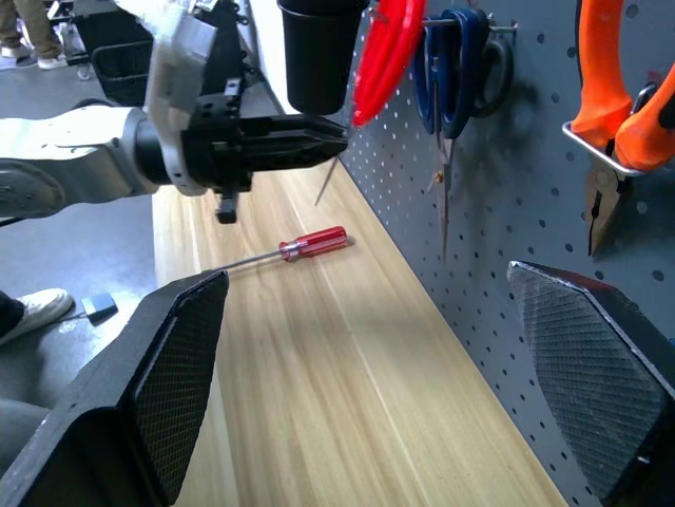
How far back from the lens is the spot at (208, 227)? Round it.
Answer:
Around 21in
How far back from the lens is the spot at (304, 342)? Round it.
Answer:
Around 16in
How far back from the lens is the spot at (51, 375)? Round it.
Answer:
Around 46in
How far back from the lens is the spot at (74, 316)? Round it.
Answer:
Around 52in
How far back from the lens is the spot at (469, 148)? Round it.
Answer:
Around 12in
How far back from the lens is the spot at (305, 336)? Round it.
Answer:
Around 16in
